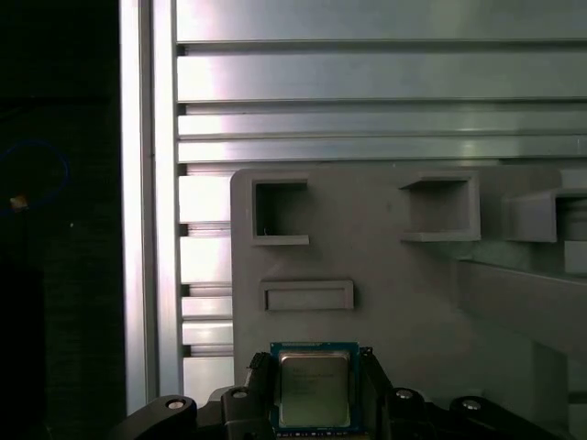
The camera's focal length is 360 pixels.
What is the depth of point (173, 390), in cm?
23.8
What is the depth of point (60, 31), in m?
1.084
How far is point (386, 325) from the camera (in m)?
0.234
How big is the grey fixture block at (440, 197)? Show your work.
Physical span ≈ 3.8 cm
Endpoints: (440, 170), (441, 240)
Span in pixels = √((441 - 440)² + (240 - 170)²) = 70 px
